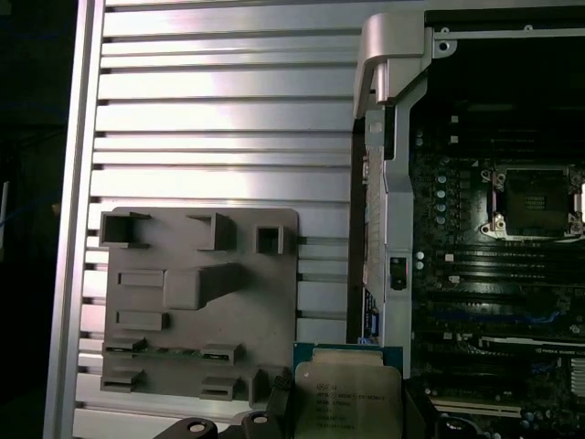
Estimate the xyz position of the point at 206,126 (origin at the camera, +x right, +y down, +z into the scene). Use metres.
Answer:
(-0.101, -0.113, 0.421)

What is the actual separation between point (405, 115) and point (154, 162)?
11.91 inches

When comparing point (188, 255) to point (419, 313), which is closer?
point (419, 313)

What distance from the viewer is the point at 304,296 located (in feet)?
1.286

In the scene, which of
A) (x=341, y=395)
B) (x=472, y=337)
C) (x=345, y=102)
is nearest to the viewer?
(x=341, y=395)

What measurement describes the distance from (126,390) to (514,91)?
474 mm

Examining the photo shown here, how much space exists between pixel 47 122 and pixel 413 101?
1546 millimetres

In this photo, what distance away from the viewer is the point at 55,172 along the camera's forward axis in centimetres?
134.3

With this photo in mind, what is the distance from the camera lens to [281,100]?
0.412 m

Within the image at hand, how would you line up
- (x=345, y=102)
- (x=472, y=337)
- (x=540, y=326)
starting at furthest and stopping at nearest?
(x=345, y=102) > (x=540, y=326) > (x=472, y=337)

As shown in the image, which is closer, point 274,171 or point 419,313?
point 419,313

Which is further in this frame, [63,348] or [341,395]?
[63,348]

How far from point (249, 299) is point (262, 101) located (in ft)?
0.733

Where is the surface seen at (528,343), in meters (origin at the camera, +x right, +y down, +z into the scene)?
(0.186, 0.094, 0.281)

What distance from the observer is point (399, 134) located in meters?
0.240

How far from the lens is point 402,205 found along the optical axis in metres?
0.221

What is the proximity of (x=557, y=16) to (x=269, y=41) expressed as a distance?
287 mm

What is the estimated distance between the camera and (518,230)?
35.0 cm

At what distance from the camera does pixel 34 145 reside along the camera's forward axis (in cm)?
136.1

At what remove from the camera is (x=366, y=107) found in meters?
0.318

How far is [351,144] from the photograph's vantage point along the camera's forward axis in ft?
1.256

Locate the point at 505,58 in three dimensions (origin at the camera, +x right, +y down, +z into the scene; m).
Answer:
(0.149, -0.115, 0.250)

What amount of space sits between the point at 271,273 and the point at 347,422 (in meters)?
0.270
